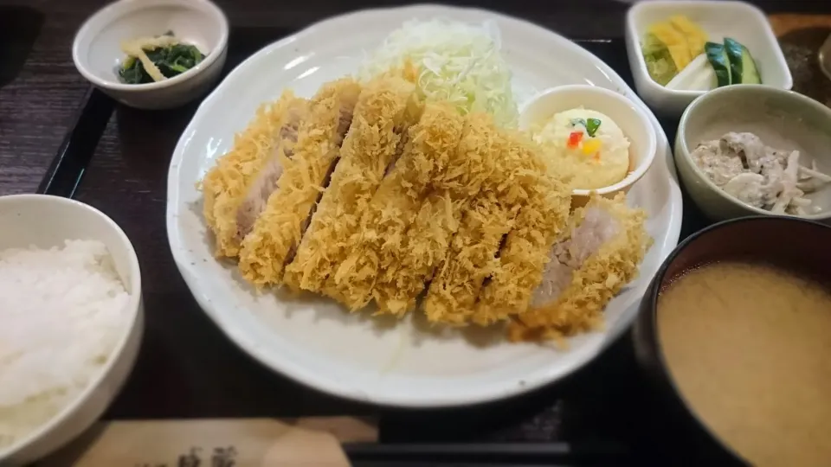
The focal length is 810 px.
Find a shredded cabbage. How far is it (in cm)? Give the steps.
Location: (451, 65)
Edge pixels: (387, 39), (512, 92)
Span in the image = sqrt((512 - 387)**2 + (92 - 39)**2) = 136 px
Actual span ~ 7.7 cm
Depth = focal length * actual span / span in the image = 810 * 7.7 / 136 = 45.9 cm
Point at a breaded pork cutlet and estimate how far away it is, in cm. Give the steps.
Location: (354, 179)
Edge pixels: (302, 288), (402, 79)
Span in the image = sqrt((402 - 302)**2 + (288 - 79)**2) = 232 px
Actual span ~ 10.5 cm
Depth = focal length * actual span / span in the image = 810 * 10.5 / 232 = 36.7 cm
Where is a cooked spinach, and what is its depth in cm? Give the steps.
Location: (163, 62)
Edge pixels: (119, 74), (202, 53)
Span in the image = sqrt((202 - 119)**2 + (74 - 53)**2) = 86 px
Actual span ~ 4.9 cm
Depth = focal length * actual span / span in the image = 810 * 4.9 / 86 = 46.2 cm
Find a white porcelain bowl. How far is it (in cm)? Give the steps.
Location: (608, 107)
Edge pixels: (542, 92), (653, 159)
Span in the image = sqrt((653 - 542)**2 + (159 - 92)**2) = 130 px
Actual span ~ 7.0 cm
Depth = focal length * actual span / span in the image = 810 * 7.0 / 130 = 43.6 cm
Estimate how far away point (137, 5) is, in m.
0.478
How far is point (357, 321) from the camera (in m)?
0.368
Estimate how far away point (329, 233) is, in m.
0.362
